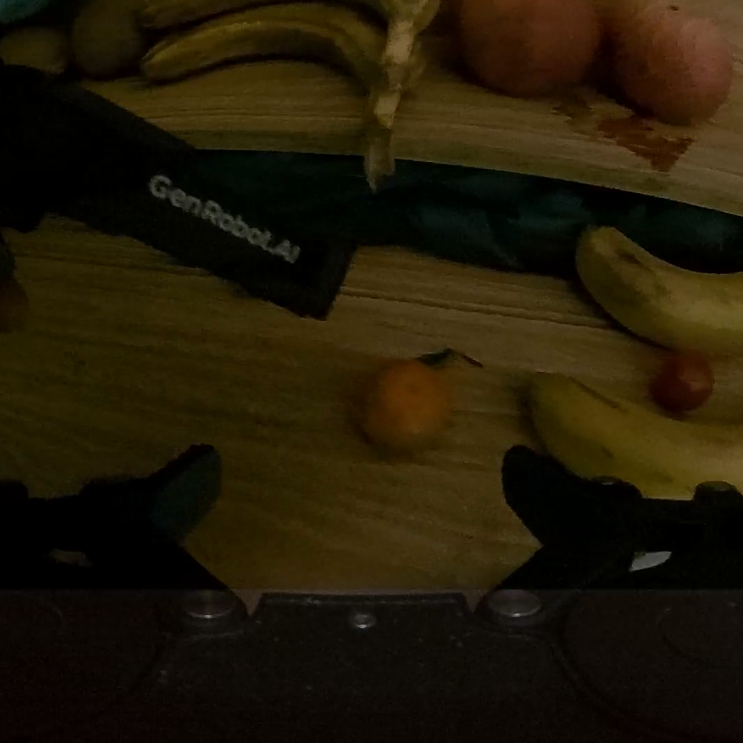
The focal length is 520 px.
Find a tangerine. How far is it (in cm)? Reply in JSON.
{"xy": [406, 406], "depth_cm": 17.6}
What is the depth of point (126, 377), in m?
0.215
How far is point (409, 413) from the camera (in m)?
0.175
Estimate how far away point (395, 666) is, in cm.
4.6
